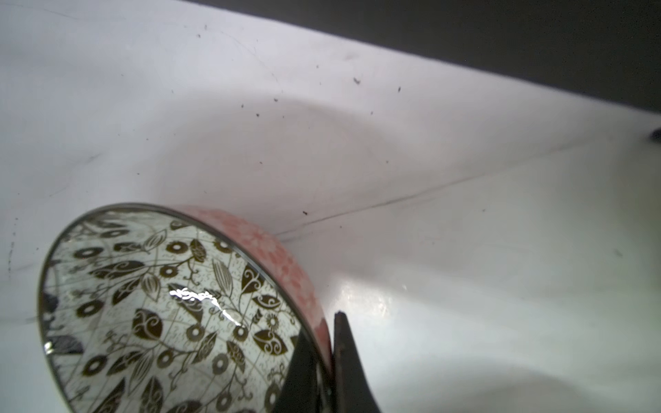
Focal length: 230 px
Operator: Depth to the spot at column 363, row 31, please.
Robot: about 10.4 cm
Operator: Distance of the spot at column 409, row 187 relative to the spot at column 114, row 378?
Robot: about 16.2 cm
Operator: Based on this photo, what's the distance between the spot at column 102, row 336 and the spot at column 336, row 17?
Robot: about 17.5 cm
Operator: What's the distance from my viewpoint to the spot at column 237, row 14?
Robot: about 11.2 cm
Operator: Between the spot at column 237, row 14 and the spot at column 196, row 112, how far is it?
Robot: about 4.9 cm
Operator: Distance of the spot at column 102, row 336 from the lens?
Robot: about 10.7 cm
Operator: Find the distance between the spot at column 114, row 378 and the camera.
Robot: about 10.7 cm
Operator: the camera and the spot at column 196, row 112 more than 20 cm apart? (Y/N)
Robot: N
